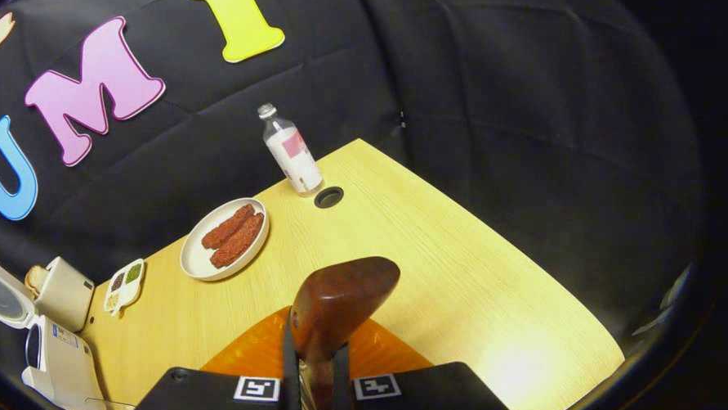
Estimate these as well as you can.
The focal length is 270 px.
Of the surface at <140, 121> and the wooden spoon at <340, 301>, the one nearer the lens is the wooden spoon at <340, 301>.
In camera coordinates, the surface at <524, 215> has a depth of 68.5 centimetres.
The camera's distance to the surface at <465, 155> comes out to 74.1 centimetres.
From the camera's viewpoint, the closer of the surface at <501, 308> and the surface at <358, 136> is the surface at <501, 308>.
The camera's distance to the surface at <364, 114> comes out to 75.1 centimetres.
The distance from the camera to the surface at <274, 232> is 42.6 centimetres.
